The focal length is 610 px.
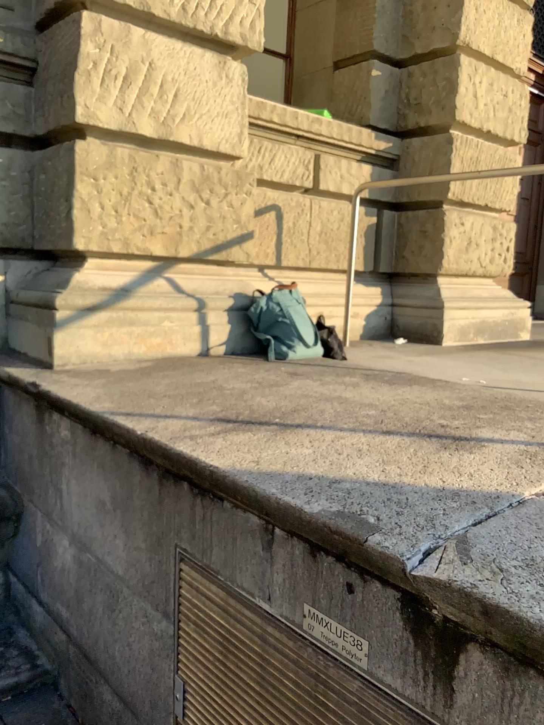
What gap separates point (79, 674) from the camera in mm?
2350

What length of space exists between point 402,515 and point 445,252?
11.6 ft

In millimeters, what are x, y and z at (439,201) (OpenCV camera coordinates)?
(1192, -1088, 4293)

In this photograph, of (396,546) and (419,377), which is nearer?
(396,546)

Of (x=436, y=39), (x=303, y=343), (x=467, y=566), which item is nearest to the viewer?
(x=467, y=566)

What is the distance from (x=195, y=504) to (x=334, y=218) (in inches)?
114

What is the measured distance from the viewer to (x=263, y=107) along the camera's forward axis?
362 cm

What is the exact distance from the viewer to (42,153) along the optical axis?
2.66m

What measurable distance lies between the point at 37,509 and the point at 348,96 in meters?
3.52

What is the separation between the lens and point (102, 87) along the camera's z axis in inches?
98.2

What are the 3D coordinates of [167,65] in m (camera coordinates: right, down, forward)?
(-0.46, -1.28, 2.68)

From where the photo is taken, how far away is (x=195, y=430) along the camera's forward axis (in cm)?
159

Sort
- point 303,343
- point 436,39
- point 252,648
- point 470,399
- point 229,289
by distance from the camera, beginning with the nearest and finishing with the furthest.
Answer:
point 252,648 → point 470,399 → point 303,343 → point 229,289 → point 436,39

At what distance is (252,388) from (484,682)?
1235 mm

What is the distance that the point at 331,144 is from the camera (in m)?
4.02

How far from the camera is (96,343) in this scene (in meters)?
2.48

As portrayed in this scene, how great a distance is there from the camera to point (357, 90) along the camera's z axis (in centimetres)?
438

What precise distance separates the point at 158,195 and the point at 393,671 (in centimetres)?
220

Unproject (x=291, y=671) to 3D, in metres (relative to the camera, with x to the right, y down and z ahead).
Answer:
(0.05, 0.71, 1.36)

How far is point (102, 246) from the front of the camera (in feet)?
8.58

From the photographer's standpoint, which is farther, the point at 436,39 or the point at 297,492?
the point at 436,39

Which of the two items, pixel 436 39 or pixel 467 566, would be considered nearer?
pixel 467 566

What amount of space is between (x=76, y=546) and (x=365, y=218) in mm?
2986
